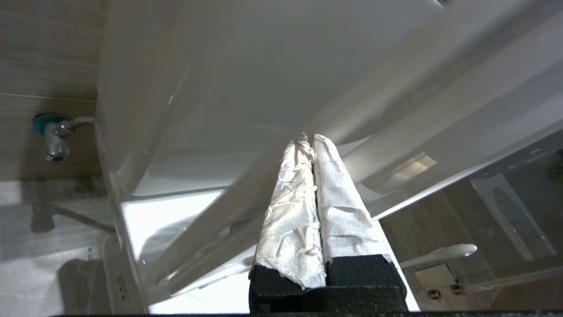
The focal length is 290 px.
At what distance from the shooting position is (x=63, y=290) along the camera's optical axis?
1.902 feet

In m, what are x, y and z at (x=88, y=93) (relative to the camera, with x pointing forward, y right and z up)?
(0.475, -0.323, 0.119)

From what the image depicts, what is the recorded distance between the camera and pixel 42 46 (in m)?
0.381

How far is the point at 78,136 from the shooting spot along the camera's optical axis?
55.6 cm

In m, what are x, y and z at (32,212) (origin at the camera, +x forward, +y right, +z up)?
(0.614, -0.535, -0.102)

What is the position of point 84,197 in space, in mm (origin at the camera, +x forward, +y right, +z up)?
(691, -476, -79)

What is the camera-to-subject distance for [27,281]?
55.8 centimetres

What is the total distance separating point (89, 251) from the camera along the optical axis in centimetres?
63.6

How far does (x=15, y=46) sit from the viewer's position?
371mm

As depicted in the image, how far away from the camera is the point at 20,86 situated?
1.384 feet

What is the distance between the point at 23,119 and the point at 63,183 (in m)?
0.250

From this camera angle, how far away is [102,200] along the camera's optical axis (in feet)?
2.324

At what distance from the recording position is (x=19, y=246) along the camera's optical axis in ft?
1.891
